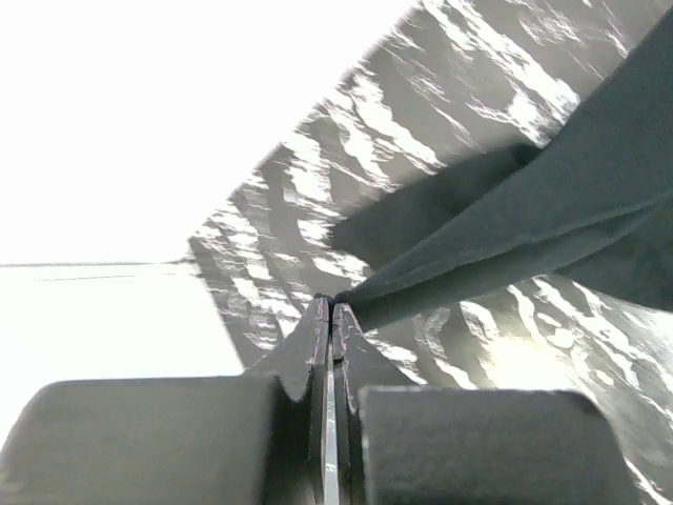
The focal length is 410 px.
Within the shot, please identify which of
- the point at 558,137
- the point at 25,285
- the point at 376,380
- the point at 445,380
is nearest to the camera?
the point at 376,380

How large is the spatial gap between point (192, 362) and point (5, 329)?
0.24 metres

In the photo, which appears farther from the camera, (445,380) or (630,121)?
(445,380)

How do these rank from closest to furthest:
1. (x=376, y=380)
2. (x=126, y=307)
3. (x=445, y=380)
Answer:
(x=376, y=380) < (x=445, y=380) < (x=126, y=307)

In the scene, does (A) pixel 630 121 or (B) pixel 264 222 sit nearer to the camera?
(A) pixel 630 121

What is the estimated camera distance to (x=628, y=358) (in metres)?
0.36

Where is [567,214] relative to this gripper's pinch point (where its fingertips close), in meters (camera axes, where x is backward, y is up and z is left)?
(-0.185, 0.054, -0.190)

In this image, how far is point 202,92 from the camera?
0.44 meters

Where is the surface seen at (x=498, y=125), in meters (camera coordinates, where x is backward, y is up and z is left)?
(-0.412, 0.132, -0.163)

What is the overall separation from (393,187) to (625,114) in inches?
8.83

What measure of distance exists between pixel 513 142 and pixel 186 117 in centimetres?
35.2

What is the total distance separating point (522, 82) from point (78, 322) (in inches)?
23.47

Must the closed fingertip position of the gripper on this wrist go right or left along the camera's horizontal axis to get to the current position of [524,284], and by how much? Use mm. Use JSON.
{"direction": "right", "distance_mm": 186}

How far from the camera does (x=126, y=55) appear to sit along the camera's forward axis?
1.173ft

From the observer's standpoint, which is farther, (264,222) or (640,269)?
(264,222)

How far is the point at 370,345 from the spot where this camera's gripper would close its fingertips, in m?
0.05

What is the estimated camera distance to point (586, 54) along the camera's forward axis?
37.3 centimetres

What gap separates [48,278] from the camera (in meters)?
0.52

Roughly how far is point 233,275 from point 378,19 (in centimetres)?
38.3

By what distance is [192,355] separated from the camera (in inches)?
25.13

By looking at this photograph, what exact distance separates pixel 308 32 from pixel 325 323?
0.42m

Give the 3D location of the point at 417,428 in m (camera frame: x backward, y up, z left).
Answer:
(-0.032, -0.013, -0.006)

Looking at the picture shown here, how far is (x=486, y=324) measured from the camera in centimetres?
42.4

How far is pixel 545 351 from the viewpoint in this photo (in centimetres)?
39.6

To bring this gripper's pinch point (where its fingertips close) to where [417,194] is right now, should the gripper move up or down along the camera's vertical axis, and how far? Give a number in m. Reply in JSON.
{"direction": "up", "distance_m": 0.089}

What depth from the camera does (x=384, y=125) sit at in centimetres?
47.4

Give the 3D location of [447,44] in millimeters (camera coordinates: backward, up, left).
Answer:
(-435, 226, -117)
